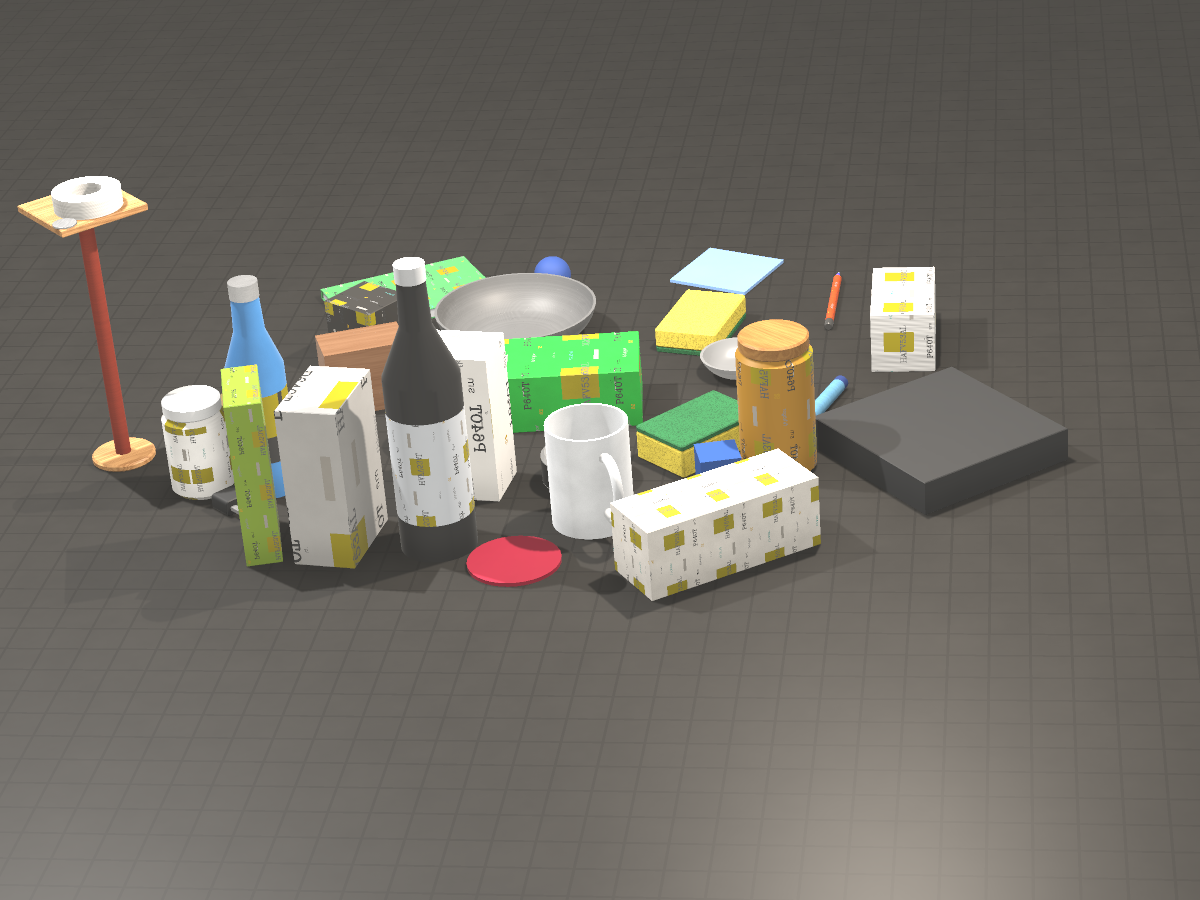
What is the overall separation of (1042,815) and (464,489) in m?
0.700

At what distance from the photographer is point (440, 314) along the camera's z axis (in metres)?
3.164

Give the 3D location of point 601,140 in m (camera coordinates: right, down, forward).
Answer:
(0.002, -0.407, 3.708)

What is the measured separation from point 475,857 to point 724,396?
0.777 m

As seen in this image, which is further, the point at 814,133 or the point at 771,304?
the point at 814,133

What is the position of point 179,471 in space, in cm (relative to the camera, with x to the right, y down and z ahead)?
(-42.9, 2.2, 287.3)

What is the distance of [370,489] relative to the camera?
9.080 ft

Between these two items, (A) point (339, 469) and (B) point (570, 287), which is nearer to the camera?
(A) point (339, 469)

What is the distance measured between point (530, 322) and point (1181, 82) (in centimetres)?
106.6

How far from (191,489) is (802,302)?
0.759m

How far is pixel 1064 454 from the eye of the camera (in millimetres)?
2827

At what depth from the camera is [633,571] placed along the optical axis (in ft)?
8.735

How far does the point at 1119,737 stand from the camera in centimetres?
238.8

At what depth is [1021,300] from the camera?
125.03 inches

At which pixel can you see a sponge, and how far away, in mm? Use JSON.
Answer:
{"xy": [686, 430], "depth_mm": 2870}

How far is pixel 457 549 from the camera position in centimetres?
273.8

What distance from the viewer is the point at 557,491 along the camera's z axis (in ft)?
9.025

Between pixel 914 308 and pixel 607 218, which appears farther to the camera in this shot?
pixel 607 218
